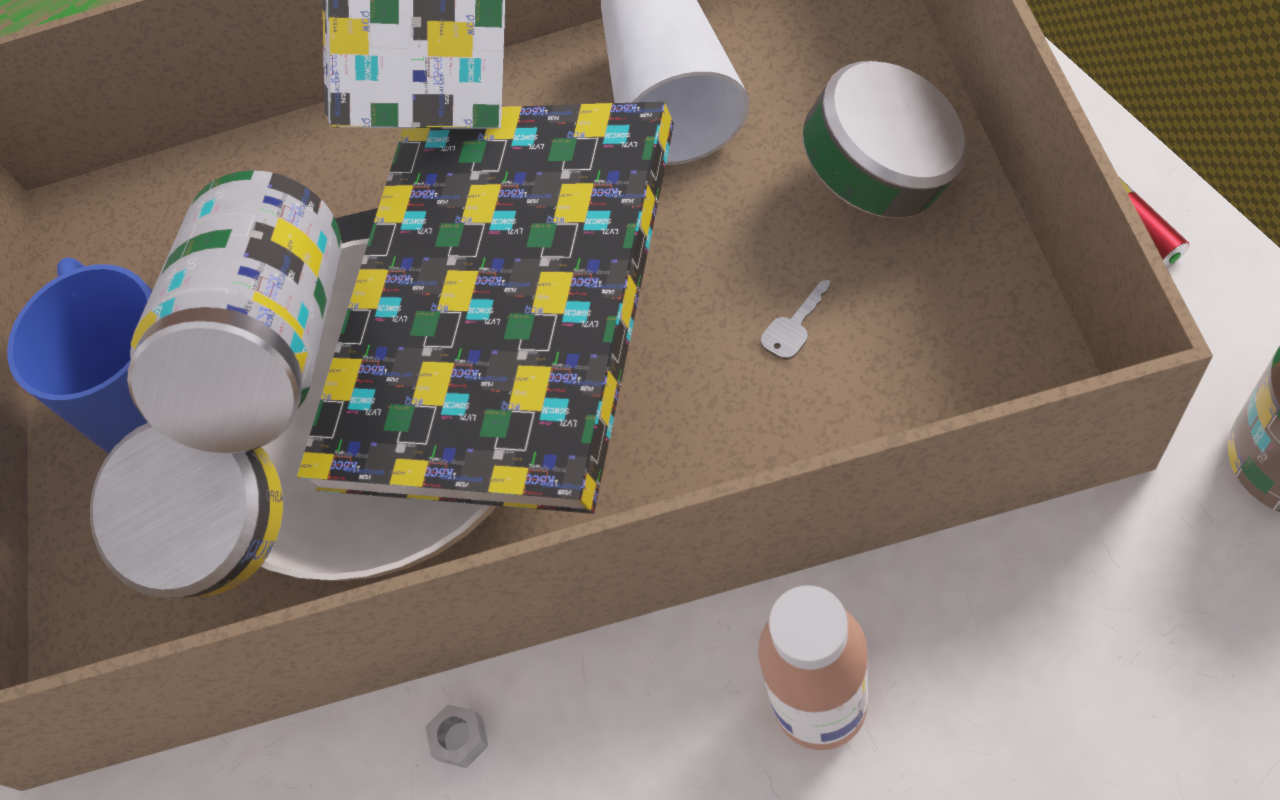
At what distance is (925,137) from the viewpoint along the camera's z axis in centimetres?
67.2

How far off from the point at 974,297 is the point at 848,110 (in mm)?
123

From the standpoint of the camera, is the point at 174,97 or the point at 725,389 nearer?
the point at 725,389

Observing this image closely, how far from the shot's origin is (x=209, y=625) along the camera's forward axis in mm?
676

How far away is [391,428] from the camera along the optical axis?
0.616m

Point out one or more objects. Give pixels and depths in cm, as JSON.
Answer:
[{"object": "can", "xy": [884, 139], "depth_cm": 66.1}]

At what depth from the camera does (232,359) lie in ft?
1.787

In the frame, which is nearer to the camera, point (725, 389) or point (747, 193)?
point (725, 389)

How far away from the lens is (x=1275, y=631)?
590 millimetres

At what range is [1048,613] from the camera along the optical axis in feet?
2.003

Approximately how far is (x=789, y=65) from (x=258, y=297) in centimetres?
37.9

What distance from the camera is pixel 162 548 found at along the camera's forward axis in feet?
1.931

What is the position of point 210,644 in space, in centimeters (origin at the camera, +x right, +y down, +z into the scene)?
(-18.4, 10.5, 54.4)

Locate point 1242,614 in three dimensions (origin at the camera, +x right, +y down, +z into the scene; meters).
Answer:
(0.283, 0.101, 0.596)

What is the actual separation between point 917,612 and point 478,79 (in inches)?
13.86

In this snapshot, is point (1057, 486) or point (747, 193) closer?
point (1057, 486)

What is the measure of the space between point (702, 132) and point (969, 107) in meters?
0.157

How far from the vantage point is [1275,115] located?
45.09 inches
